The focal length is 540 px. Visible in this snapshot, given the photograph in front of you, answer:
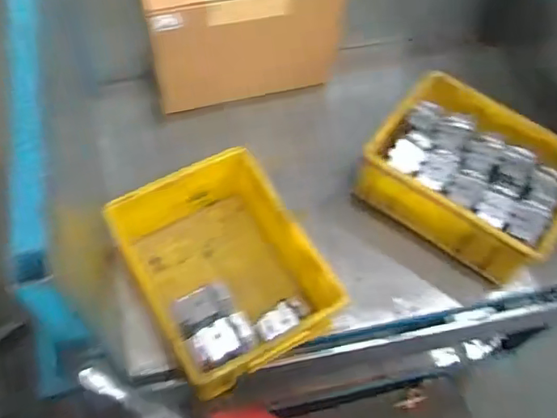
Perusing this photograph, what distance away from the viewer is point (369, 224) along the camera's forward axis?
3.314ft

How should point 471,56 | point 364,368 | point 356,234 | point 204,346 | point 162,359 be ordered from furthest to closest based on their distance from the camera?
point 364,368 → point 471,56 → point 356,234 → point 162,359 → point 204,346

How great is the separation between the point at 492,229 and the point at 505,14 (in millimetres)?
485

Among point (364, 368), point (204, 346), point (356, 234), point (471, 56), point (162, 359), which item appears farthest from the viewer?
point (364, 368)

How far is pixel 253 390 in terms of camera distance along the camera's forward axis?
59.23 inches

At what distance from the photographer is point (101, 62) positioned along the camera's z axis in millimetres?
1044

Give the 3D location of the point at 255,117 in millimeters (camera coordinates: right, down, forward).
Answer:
(-45, -175, 1047)

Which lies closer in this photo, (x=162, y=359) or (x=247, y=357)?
(x=247, y=357)

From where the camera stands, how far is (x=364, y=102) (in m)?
1.159

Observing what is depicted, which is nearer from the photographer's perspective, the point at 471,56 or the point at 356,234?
the point at 356,234

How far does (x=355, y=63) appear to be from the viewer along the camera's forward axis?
1322 mm

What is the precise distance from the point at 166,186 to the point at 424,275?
48.8 cm

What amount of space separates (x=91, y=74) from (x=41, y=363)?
0.540 metres

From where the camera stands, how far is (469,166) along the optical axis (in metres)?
0.944

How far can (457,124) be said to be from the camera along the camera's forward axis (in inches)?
38.14

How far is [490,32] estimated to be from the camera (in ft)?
3.732

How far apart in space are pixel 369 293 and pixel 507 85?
0.541 meters

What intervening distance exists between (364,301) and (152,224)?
1.316 ft

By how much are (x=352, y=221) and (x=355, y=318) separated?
18.0cm

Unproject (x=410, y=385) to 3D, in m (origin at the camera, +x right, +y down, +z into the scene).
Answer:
(0.339, 0.454, 1.402)

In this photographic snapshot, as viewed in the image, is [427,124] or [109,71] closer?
[427,124]

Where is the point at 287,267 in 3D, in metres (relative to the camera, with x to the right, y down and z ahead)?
(0.015, 0.098, 0.914)

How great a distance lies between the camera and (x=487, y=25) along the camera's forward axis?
1134 mm
